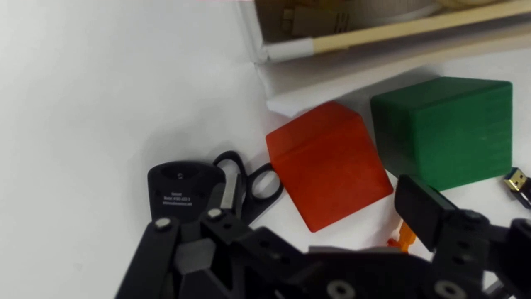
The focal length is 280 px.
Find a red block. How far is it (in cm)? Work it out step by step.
Pixel: (323, 154)
Edge pixels: (284, 185), (371, 141)
Size in pixels = √((371 - 284)² + (185 - 141)²) = 97 px
Real size ≈ 5.0 cm
Distance = focal length · real size / size in pixels = 280 · 5.0 / 97 = 14.4 cm
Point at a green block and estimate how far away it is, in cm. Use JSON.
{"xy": [443, 118], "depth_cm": 14.0}
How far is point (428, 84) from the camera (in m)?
0.17
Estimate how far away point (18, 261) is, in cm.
21.2
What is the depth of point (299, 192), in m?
0.15
